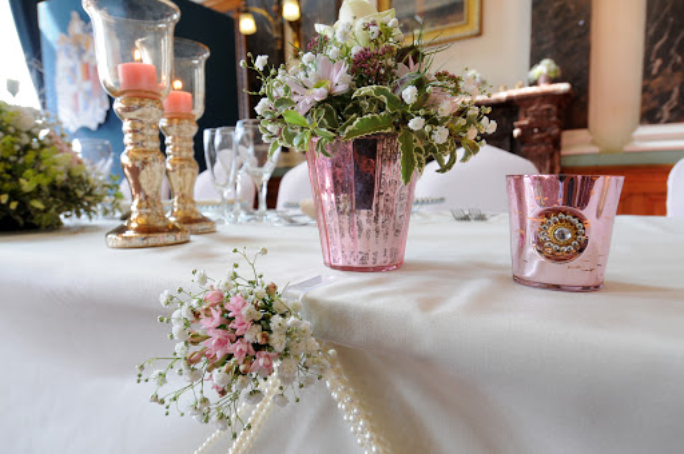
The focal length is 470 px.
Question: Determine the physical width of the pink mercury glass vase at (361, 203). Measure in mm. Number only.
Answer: 120

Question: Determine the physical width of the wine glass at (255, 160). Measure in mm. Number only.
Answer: 62

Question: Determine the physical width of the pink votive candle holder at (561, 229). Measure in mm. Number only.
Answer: 87

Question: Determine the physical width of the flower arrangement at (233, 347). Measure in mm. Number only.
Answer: 121

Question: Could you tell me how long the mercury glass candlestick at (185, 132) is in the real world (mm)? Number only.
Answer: 332

